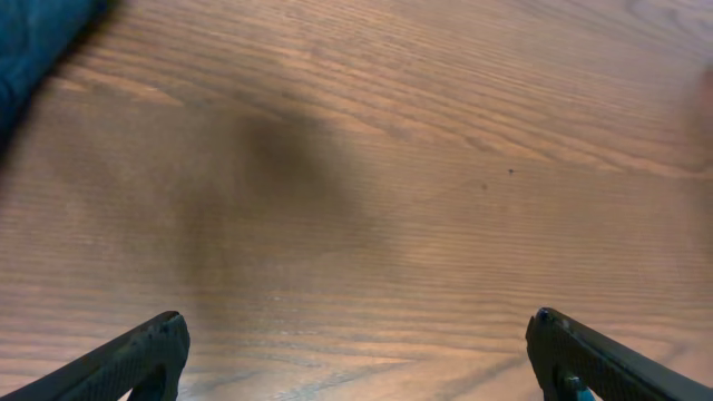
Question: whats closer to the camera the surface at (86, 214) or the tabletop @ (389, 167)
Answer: The surface at (86, 214).

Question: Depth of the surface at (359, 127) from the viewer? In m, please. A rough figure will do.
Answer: 0.31 metres.

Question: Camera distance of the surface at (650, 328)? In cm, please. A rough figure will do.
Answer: 34 centimetres.

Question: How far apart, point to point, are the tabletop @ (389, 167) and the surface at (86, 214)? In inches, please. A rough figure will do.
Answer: 8 inches.

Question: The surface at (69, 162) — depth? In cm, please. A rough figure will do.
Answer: 23 centimetres.

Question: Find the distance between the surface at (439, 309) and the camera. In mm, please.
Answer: 282 millimetres.

